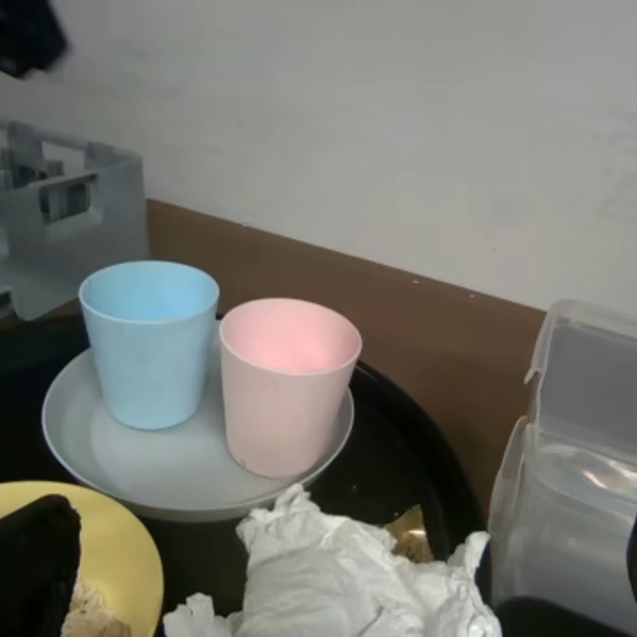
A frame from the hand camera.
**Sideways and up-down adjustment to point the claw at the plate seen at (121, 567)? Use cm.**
9.6 cm left and 12.1 cm down, then it's aligned.

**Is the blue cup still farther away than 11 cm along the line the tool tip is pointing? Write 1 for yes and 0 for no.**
1

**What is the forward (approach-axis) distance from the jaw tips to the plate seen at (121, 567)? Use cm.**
The plate seen at (121, 567): 10.0 cm.

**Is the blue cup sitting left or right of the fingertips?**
That's left.

